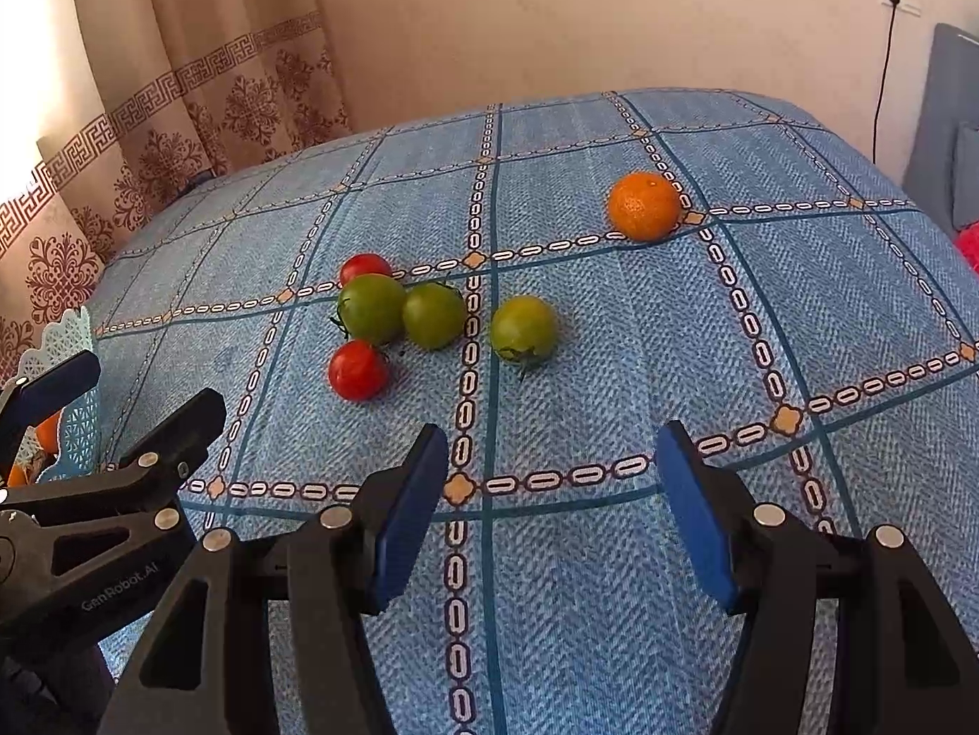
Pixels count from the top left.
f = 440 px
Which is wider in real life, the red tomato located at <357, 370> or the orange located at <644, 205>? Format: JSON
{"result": "orange"}
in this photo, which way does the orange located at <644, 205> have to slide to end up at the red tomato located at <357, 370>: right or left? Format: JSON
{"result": "left"}
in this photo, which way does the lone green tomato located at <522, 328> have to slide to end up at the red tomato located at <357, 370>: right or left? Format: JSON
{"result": "left"}
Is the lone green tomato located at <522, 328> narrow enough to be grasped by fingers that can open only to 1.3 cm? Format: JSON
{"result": false}
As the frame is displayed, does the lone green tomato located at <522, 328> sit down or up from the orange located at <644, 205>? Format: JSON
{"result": "down"}
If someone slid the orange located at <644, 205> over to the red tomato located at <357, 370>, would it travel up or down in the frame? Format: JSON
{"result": "down"}
